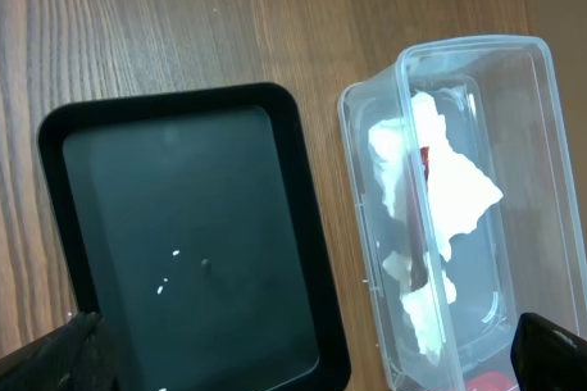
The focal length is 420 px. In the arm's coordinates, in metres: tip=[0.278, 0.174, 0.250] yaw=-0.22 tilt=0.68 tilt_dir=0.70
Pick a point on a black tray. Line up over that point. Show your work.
Black tray: at (176, 168)
Going straight down, the gripper lands at: (165, 249)
Gap right in the image: about 0.006 m
Gap up in the image: about 0.066 m
Image right, in the arm's axes = (cos(yaw), sin(yaw)) = (cos(-0.22), sin(-0.22)) = (0.976, -0.218)
Image up, in the arm's axes = (-sin(yaw), cos(yaw)) = (0.218, 0.976)
Move = gap right * image right + gap up * image up = 0.006 * (0.976, -0.218) + 0.066 * (0.218, 0.976) = (0.020, 0.063) m
New position = tip + move = (0.278, 0.174) + (0.020, 0.063) = (0.298, 0.237) m
Distance to move = sqrt(0.020^2 + 0.063^2) = 0.066 m
Lined up already (within 0.02 m)? 0.066 >= 0.02, so no
